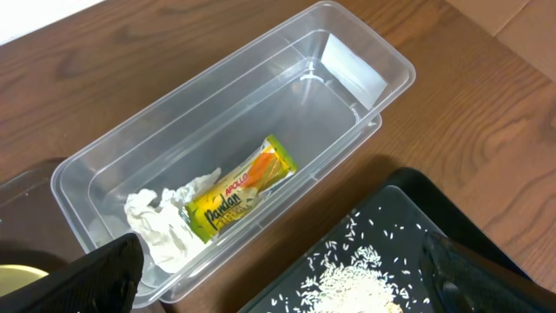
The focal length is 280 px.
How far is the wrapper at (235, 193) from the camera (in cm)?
28.7
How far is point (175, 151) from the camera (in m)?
0.327
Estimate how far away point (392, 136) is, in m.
0.364
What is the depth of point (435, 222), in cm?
31.3
